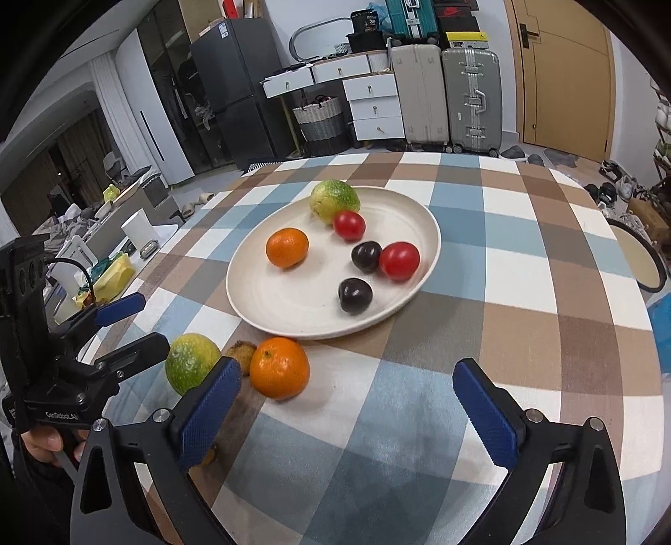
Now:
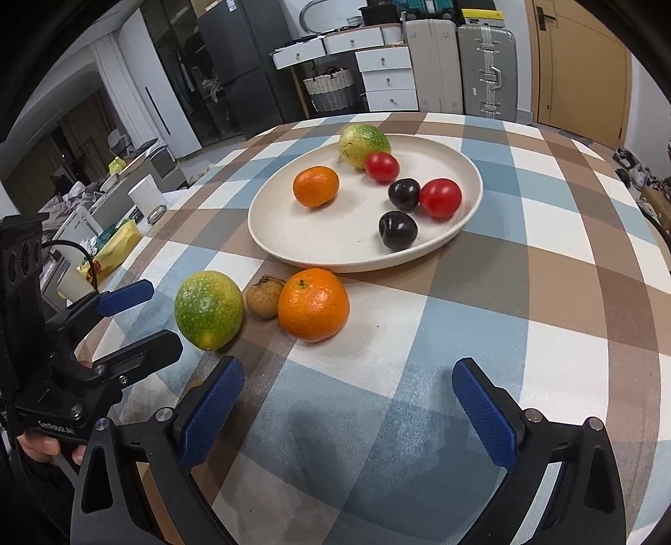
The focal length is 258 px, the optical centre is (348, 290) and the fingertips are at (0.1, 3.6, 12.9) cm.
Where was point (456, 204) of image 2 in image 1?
[414, 266]
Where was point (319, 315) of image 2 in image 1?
[282, 381]
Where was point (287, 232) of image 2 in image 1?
[260, 293]
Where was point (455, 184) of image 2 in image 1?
[413, 246]
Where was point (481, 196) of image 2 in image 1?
[438, 255]
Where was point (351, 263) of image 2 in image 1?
[312, 332]
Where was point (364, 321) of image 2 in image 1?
[323, 382]
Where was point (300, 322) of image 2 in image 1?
[267, 385]
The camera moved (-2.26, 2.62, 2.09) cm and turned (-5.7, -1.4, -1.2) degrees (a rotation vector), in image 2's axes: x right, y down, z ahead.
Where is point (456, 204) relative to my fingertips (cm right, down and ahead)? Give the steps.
Match in image 1: (414, 266)
Lens distortion: too large to triangulate
Depth ≈ 16.2 cm
Right of the camera ≈ 7.6 cm
Down from the camera ≈ -6.0 cm
From the fingertips = (right, down, depth) - fingertips = (7.6, -6.0, 16.2) - (0.1, 3.6, 12.9) = (7.5, -9.6, 3.3) cm
Would closing now pinch that exact spot? no
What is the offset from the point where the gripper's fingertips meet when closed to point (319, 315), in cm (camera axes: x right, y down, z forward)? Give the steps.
Match in image 1: (282, 381)
Lens distortion: too large to triangulate
Depth ≈ 12.8 cm
Right of the camera = (x - centre x) × depth / focal length = (319 - 348) × 12.8 / 258 = -1.4 cm
Down from the camera = (y - centre y) × depth / focal length = (315 - 290) × 12.8 / 258 = 1.2 cm
From the fingertips = (right, down, depth) - fingertips = (-1.4, 1.2, 12.8) - (0.1, 3.6, 12.9) = (-1.5, -2.4, -0.1) cm
Would closing now pinch that exact spot? no
